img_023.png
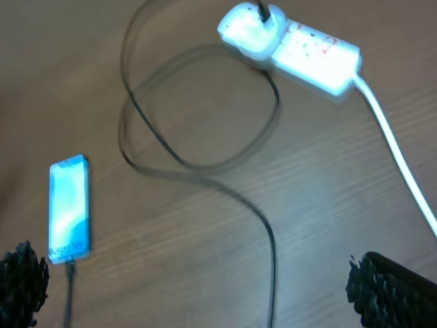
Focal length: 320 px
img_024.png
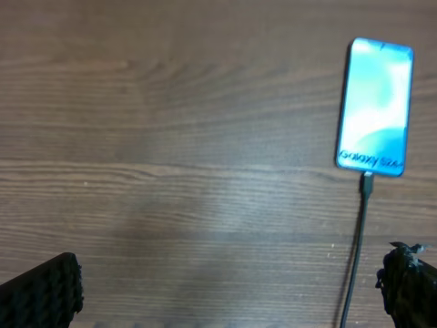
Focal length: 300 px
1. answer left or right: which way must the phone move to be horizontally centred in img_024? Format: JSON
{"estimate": "left"}
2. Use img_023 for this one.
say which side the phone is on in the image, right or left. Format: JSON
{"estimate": "left"}
